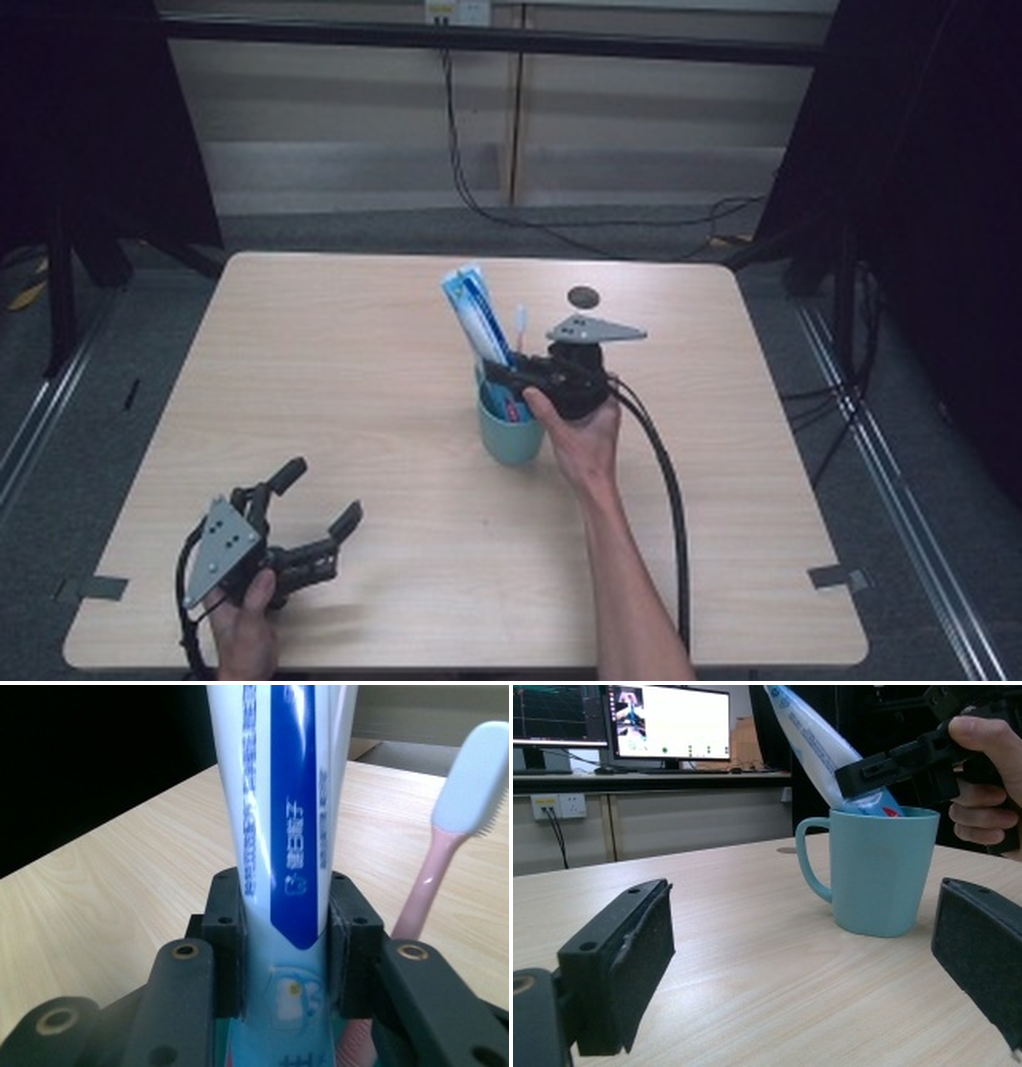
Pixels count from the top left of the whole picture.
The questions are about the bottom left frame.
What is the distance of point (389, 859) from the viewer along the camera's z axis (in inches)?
11.35

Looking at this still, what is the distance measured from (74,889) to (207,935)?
13.18 inches

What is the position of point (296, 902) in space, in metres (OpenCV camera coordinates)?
(0.009, 0.006, 0.077)

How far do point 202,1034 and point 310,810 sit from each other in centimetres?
4.8

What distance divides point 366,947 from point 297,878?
21 mm

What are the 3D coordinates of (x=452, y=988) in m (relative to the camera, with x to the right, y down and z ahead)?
(0.035, 0.020, 0.061)

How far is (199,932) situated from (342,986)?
36mm

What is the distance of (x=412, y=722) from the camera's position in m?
1.267

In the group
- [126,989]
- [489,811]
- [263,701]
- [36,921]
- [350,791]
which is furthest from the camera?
[350,791]

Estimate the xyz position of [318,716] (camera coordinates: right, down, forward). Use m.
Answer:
(0.013, -0.032, 0.069)

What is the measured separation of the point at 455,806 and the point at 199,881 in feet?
0.818

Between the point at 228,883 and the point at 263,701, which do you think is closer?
the point at 263,701

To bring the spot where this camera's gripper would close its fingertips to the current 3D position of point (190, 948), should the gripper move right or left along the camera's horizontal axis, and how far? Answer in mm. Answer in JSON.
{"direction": "left", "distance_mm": 20}

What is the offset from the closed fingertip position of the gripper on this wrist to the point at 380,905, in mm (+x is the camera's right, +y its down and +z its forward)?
(85, 15, 140)

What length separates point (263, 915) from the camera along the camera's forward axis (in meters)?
0.079

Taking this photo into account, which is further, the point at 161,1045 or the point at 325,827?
the point at 325,827

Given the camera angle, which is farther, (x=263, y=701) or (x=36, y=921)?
(x=36, y=921)

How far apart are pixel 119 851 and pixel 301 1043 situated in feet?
1.200

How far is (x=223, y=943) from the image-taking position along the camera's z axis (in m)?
0.075

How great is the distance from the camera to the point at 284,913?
7.7cm

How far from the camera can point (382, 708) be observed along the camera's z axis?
131.2cm

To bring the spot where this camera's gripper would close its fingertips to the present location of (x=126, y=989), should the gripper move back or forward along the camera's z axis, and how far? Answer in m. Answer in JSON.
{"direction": "forward", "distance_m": 0.130}

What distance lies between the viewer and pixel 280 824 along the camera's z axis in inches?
2.90

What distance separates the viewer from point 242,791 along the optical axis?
0.245 ft

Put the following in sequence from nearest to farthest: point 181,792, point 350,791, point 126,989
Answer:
point 126,989
point 350,791
point 181,792

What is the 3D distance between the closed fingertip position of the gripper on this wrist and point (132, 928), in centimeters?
21.2

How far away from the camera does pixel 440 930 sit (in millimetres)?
226
